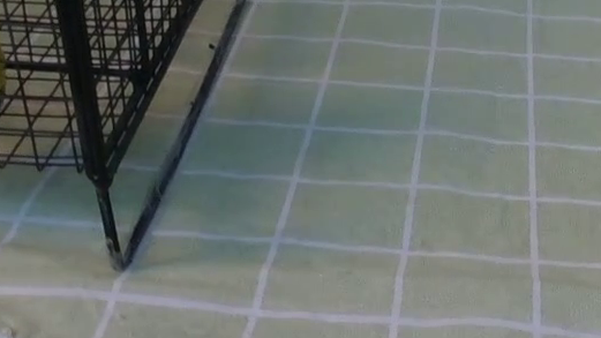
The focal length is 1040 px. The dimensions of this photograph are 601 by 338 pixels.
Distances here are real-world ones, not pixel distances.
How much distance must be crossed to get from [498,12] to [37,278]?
285 mm

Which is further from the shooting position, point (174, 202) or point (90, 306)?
point (174, 202)

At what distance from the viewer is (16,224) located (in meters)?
0.409

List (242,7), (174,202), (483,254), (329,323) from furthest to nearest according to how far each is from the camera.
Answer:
(242,7), (174,202), (483,254), (329,323)

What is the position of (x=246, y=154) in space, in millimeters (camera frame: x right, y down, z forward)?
(-23, -6, 447)

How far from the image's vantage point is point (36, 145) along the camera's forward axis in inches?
17.31

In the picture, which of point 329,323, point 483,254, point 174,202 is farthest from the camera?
point 174,202

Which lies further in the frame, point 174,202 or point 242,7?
point 242,7

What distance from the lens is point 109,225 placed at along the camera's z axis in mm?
381

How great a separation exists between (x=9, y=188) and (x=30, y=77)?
52 millimetres

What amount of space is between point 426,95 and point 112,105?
158mm

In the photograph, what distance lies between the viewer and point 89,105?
352mm

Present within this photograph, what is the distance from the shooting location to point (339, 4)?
558 millimetres

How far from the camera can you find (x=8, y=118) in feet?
1.534

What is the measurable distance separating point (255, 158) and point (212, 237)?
54 mm

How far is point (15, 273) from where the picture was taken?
386mm

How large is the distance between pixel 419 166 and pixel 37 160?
155mm

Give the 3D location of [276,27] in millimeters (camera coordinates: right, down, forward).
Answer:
(-12, -73, 539)

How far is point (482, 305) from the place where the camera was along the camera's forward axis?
1.201 ft

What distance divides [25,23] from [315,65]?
0.135m

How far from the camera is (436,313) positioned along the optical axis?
36.4cm

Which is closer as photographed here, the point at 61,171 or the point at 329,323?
the point at 329,323

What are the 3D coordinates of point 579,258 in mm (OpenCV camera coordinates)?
(105, 34, 385)
